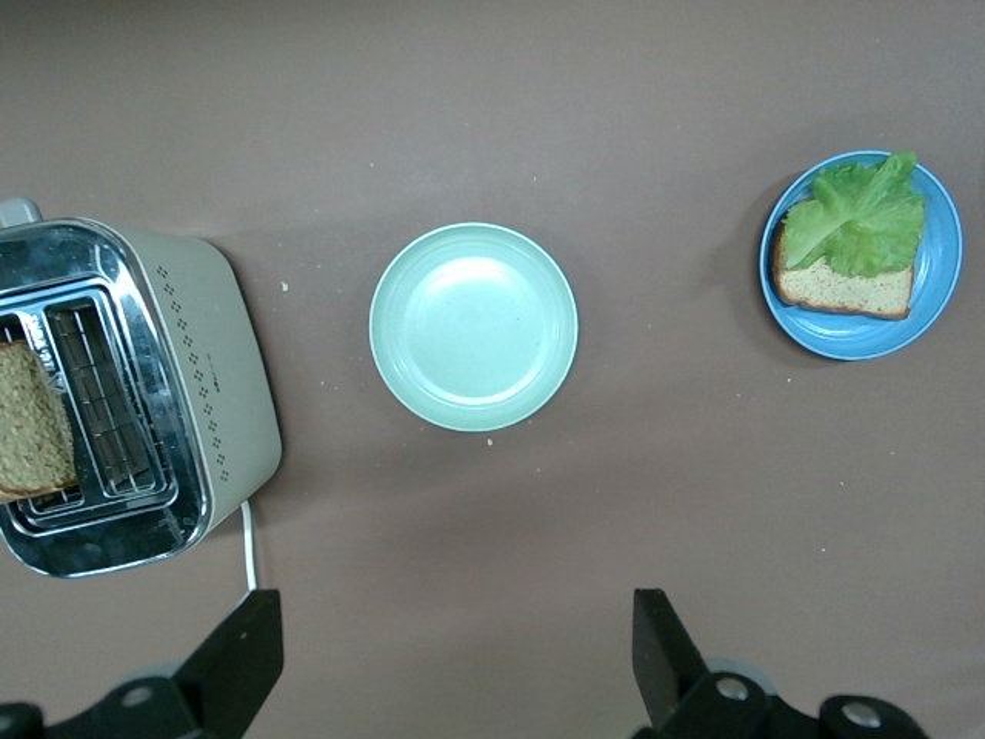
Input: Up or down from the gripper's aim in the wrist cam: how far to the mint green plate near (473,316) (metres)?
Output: up: 0.083
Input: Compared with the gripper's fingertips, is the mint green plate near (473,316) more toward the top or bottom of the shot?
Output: top
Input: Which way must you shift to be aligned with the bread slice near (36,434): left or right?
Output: left
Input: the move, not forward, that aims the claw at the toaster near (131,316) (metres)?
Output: left: 0.240 and up: 0.082
